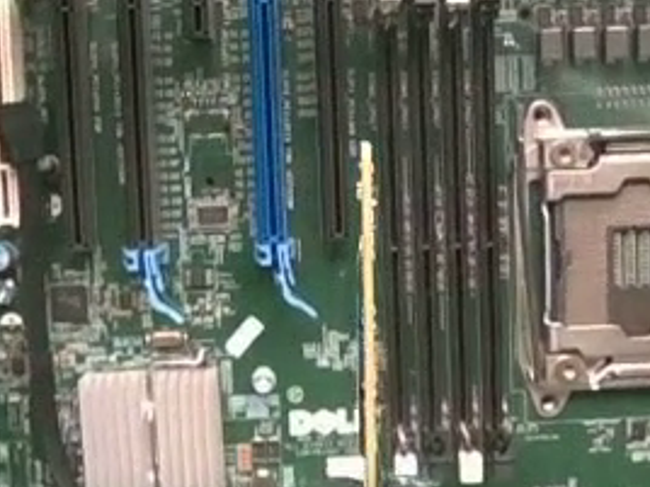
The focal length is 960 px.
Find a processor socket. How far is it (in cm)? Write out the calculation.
Position in the image: (631, 231)
Opposite edges: (627, 128), (637, 387)
Span in pixels = sqrt((637 - 627)^2 + (387 - 128)^2) = 259 px
True span ≈ 8.4 cm
Depth = focal length * true span / span in pixels = 960 * 8.4 / 259 = 31.1 cm
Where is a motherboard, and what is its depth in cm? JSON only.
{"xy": [398, 81], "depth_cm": 30.4}
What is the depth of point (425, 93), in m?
0.303
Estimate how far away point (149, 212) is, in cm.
29.8
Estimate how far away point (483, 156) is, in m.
0.305
